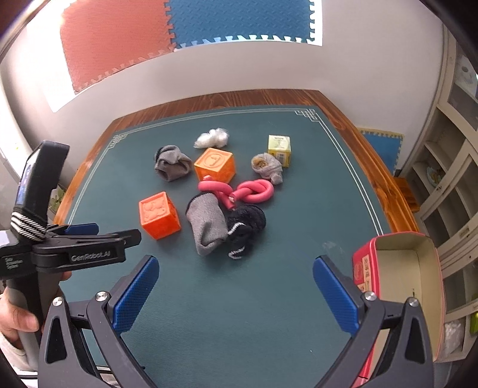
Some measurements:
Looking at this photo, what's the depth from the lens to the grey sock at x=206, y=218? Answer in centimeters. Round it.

25

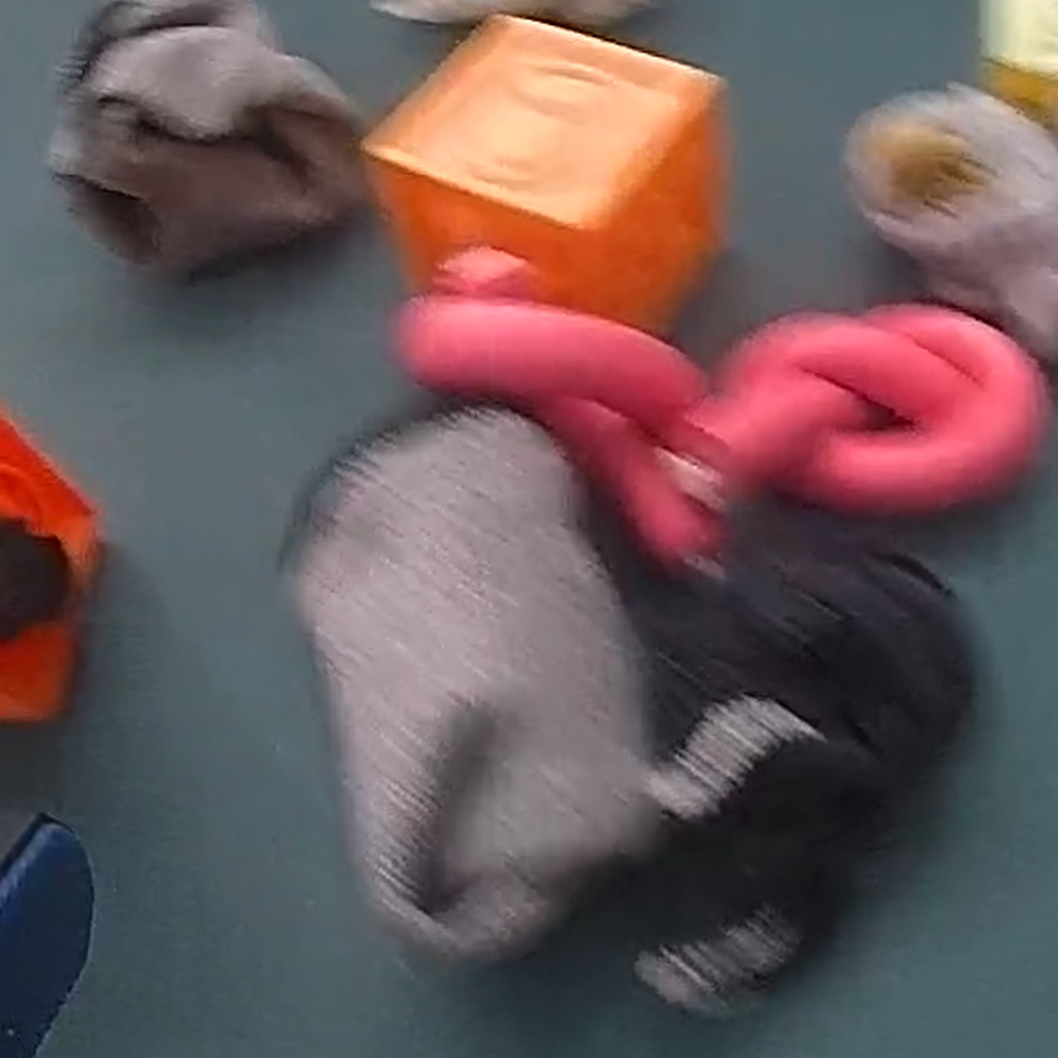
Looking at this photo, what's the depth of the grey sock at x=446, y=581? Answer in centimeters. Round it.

19

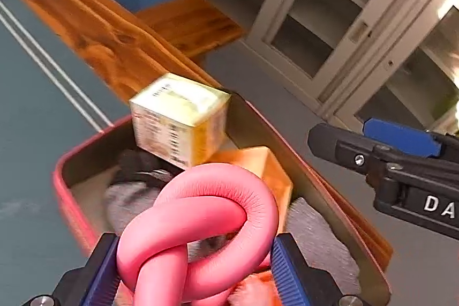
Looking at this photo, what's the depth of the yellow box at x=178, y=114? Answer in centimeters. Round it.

21

